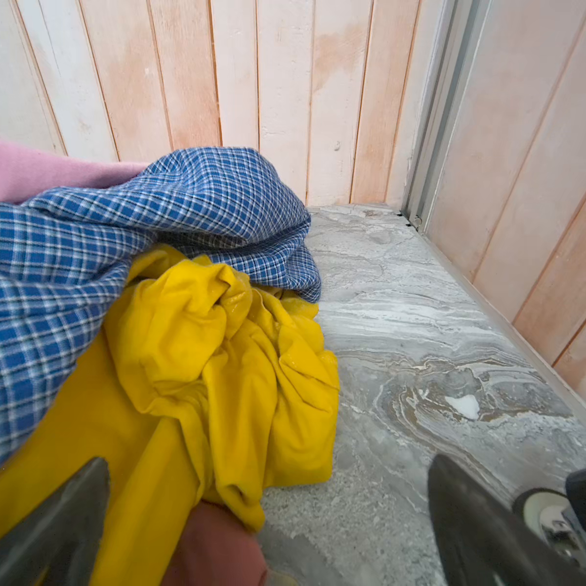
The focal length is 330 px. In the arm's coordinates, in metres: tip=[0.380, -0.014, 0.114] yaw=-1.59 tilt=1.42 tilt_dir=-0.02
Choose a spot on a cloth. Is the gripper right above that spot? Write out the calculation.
Cloth: pixel (17, 273)
Spot straight below the gripper: (274, 572)
Gap right in the image ≈ -0.079 m
Gap up in the image ≈ 0.043 m
Image right, in the arm's axes = (cos(yaw), sin(yaw)) = (cos(-1.59), sin(-1.59)) = (-0.019, -1.000)
Image up, in the arm's axes = (-sin(yaw), cos(yaw)) = (1.000, -0.019)
Move = gap right * image right + gap up * image up = -0.079 * (-0.019, -1.000) + 0.043 * (1.000, -0.019) = (0.045, 0.078) m
Target = tip + move = (0.380, -0.014) + (0.045, 0.078) = (0.425, 0.064) m
Distance to move = sqrt(0.045^2 + 0.078^2) = 0.090 m
Lined up (within 0.02 m)? 0.090 >= 0.02, so no
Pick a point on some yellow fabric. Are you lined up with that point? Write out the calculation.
Yellow fabric: pixel (199, 393)
Spot straight below the gripper: (274, 572)
Gap right in the image ≈ -0.032 m
Gap up in the image ≈ 0.050 m
Image right, in the arm's axes = (cos(yaw), sin(yaw)) = (cos(-1.59), sin(-1.59)) = (-0.019, -1.000)
Image up, in the arm's axes = (-sin(yaw), cos(yaw)) = (1.000, -0.019)
Move = gap right * image right + gap up * image up = -0.032 * (-0.019, -1.000) + 0.050 * (1.000, -0.019) = (0.051, 0.031) m
Target = tip + move = (0.380, -0.014) + (0.051, 0.031) = (0.431, 0.017) m
Distance to move = sqrt(0.051^2 + 0.031^2) = 0.060 m
Lined up (within 0.02 m)? 0.060 >= 0.02, so no
